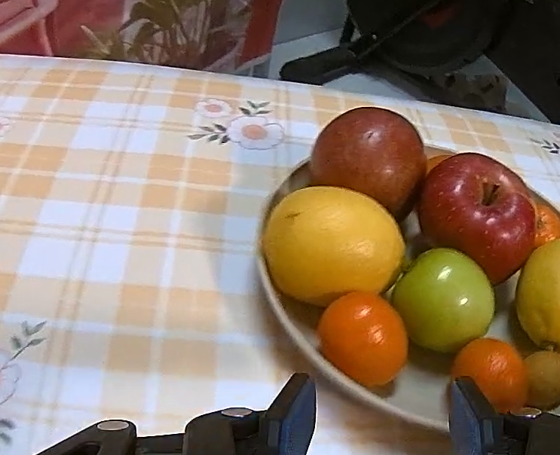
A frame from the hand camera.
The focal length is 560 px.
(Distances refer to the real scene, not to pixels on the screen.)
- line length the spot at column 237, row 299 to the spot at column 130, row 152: 5 in
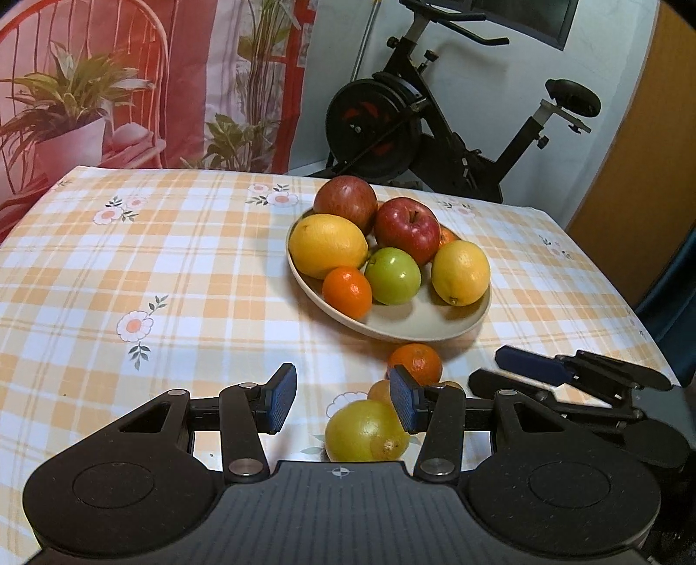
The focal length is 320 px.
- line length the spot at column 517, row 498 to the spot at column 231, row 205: 14 in
